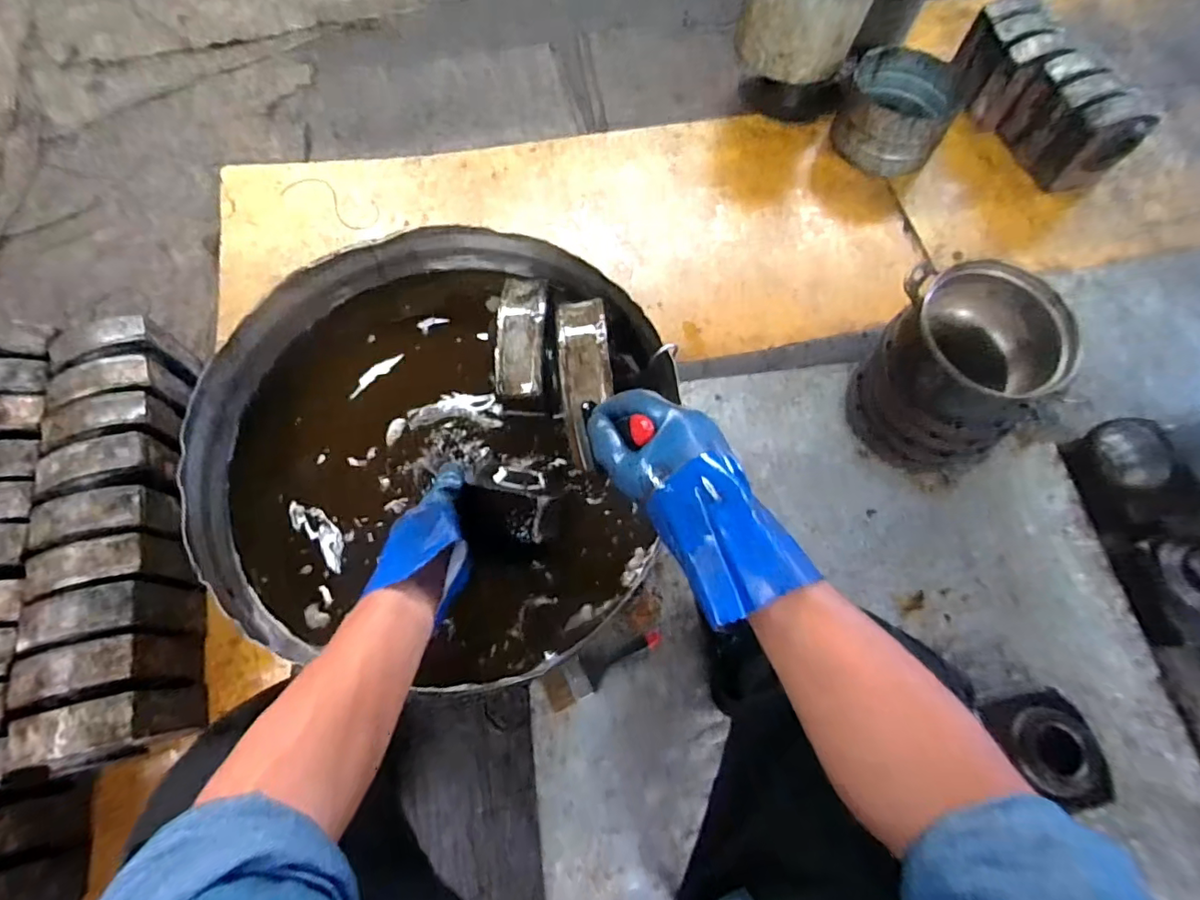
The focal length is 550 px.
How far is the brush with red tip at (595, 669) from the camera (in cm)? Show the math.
Edge pixels: (546, 697), (658, 632)
Actual size ≈ 21.0 cm
Size in pixels = √((658 − 546)² + (697 − 632)²) = 129 px
Depth = focal length × actual size ÷ size in pixels = 550 × 21.0 ÷ 129 = 89.5 cm
